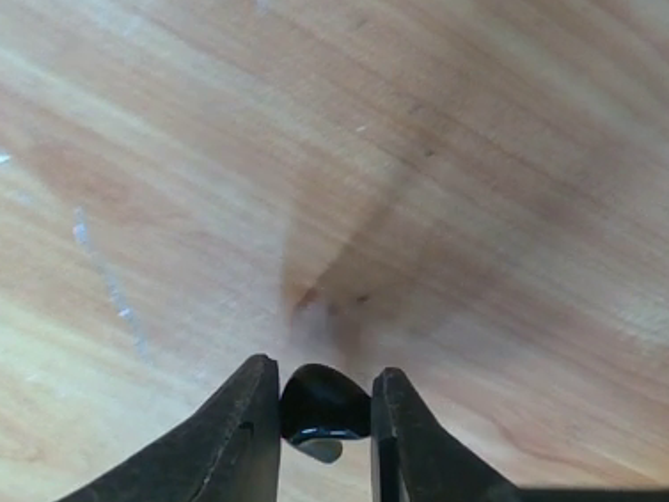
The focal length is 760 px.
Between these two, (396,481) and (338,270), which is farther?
(338,270)

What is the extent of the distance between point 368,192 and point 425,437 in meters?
0.05

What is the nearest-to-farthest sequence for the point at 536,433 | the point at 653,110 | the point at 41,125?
the point at 653,110 < the point at 41,125 < the point at 536,433

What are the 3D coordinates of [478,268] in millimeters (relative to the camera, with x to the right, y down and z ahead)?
(26, 3, 138)

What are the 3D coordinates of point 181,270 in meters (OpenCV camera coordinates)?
(-0.030, 0.004, 0.151)

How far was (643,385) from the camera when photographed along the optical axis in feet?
0.49

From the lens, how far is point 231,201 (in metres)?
0.14

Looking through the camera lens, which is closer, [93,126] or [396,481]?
[396,481]

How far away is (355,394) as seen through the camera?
14.7 cm

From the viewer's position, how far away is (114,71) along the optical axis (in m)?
0.12

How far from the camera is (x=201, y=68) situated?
0.12m

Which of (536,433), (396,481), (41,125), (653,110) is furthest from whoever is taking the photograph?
(536,433)

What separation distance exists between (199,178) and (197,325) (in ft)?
0.12

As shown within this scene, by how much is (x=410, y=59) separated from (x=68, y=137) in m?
0.06

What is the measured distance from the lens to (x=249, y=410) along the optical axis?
118 mm

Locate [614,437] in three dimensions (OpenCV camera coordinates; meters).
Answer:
(0.061, 0.040, 0.162)

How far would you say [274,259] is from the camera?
0.14m

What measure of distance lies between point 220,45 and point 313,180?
2.7 cm

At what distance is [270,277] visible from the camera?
14.9 cm

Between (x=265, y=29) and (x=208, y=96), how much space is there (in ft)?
0.05

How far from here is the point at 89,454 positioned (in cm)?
19.8

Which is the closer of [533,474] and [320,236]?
[320,236]

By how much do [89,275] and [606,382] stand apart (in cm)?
10.7
